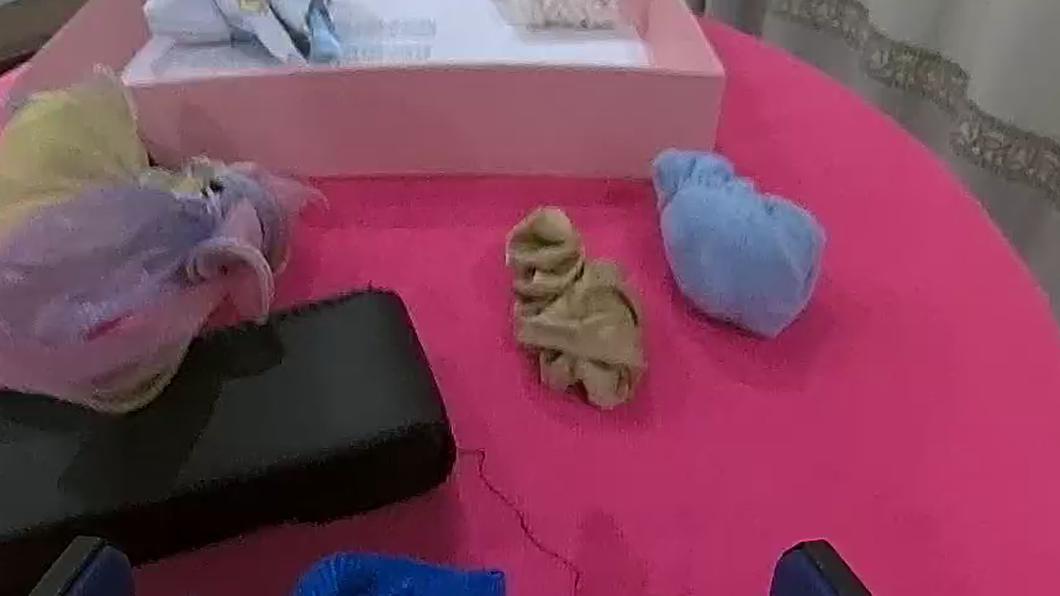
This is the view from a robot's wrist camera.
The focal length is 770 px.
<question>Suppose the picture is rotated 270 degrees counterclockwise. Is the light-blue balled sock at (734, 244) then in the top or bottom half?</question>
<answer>bottom</answer>
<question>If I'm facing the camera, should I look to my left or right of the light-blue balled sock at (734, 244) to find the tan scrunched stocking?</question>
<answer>right</answer>
